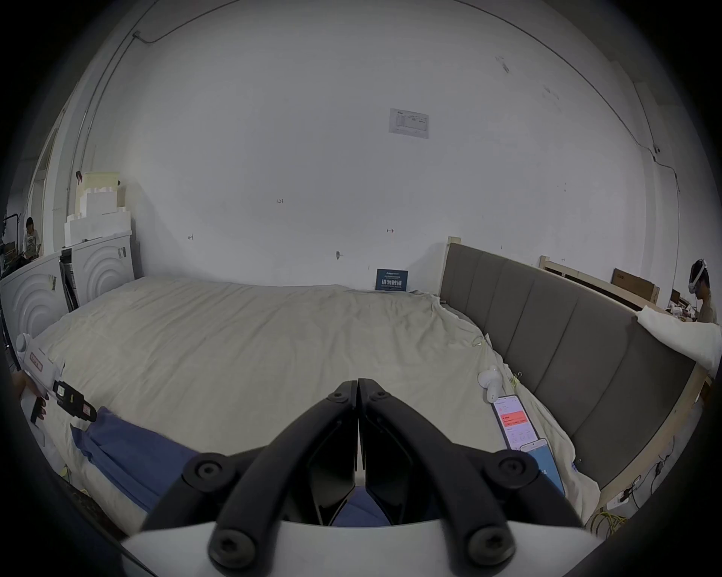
At what distance from the camera does the spot at [349, 151] appear? -> 96.7 cm
What is the distance between the camera and the spot at [522, 168]? -> 98.1 cm
Where along the depth axis is the spot at [423, 128], counting from the camera? -> 92.8 cm
